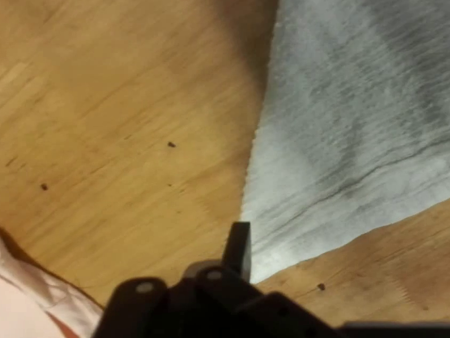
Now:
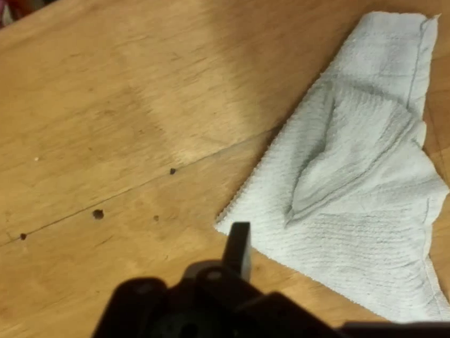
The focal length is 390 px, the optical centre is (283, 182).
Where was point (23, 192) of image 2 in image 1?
out of view
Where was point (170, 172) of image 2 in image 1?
out of view
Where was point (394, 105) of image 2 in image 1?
out of view
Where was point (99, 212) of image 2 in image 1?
out of view
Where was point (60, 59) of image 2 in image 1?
out of view
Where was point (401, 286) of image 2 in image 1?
out of view
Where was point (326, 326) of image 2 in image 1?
on the gripper
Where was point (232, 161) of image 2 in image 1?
out of view
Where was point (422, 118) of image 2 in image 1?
out of view
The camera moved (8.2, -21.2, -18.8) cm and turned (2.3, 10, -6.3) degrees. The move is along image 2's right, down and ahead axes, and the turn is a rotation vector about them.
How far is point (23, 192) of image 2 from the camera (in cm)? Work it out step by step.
Same point in image 1: out of view, so can't triangulate
Depth by eye ~ 32.4 cm
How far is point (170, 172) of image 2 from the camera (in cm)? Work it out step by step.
Same point in image 1: out of view, so can't triangulate
Depth by eye ~ 32.5 cm
